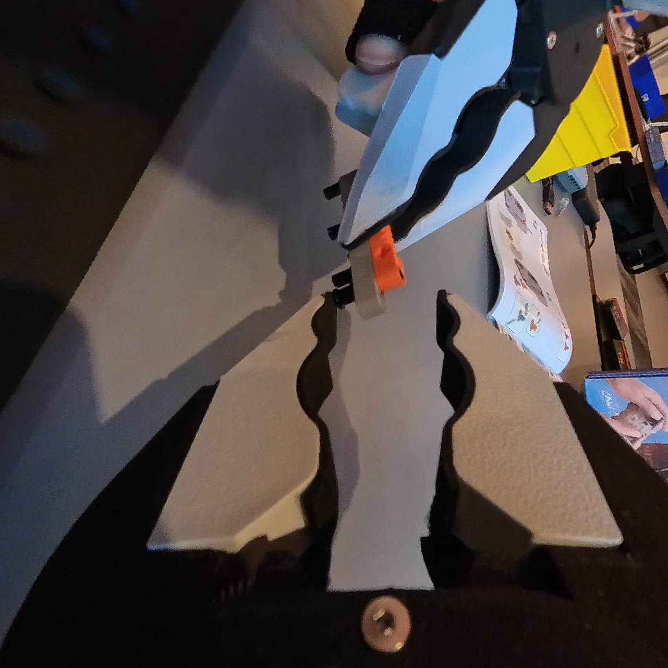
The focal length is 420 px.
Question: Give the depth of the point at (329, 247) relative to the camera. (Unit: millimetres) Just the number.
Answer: 210

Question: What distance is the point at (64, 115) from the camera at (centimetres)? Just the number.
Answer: 12.5

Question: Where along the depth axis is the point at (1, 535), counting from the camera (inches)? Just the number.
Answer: 4.4

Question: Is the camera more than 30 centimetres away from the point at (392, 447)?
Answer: no

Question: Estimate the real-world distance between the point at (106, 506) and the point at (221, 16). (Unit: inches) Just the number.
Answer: 7.4

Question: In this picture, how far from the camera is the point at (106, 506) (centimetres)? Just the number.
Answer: 7.4

